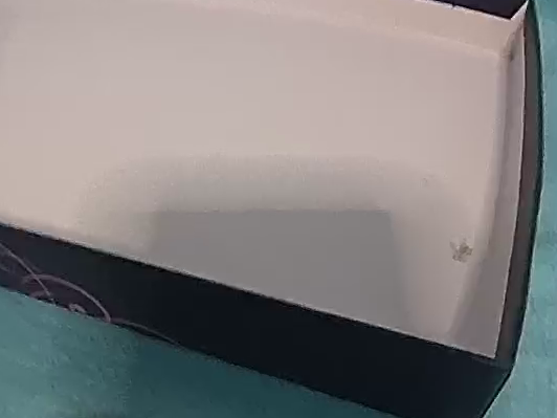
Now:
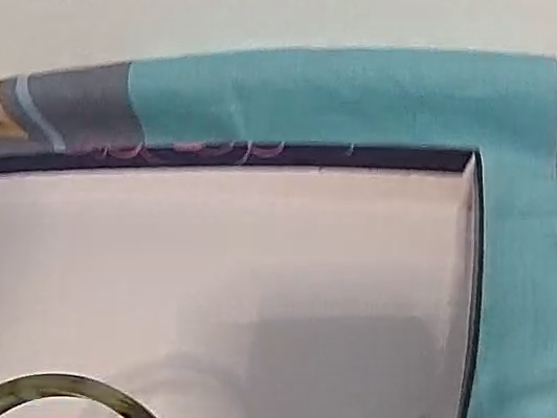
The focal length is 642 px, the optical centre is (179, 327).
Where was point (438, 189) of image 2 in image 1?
[483, 27]
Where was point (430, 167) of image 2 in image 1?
[477, 5]
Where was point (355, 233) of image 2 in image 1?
[390, 54]
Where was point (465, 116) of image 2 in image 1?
out of view
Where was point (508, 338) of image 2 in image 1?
[553, 184]
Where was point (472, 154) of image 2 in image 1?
out of view
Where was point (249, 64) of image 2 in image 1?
out of view
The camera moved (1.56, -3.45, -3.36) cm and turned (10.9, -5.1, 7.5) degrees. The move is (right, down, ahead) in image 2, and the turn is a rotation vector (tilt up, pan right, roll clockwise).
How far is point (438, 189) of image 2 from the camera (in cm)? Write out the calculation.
In image 1: (483, 27)
Lens distortion: too large to triangulate
Depth ~ 26.8 cm
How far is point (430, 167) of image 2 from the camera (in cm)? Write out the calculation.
In image 1: (477, 5)
Lens distortion: too large to triangulate
Depth ~ 26.4 cm
